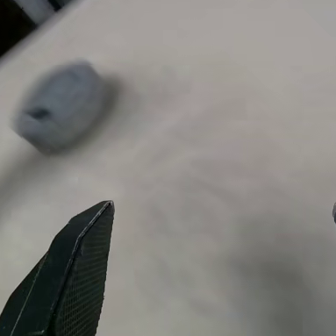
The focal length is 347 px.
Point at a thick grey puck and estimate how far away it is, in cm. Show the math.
Location: (61, 106)
Endpoints: (27, 140), (97, 74)
Apparent size = √((97 − 27)² + (140 − 74)²) = 96 px
Real size ≈ 8.5 cm
Distance from the camera = focal length × real size / apparent size = 347 × 8.5 / 96 = 30.7 cm
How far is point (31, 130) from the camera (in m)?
0.30
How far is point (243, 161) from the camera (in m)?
0.19
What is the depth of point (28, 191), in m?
0.29
